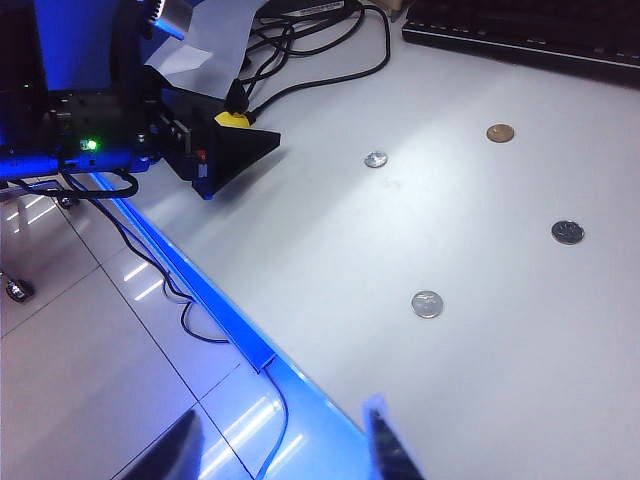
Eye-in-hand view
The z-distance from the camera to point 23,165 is 28.1 cm.
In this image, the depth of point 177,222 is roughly 37.2 cm.
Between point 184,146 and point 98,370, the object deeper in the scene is point 98,370.
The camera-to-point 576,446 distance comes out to 22.1 cm.
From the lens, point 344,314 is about 29.0 cm away.
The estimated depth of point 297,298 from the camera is 30.4 cm.
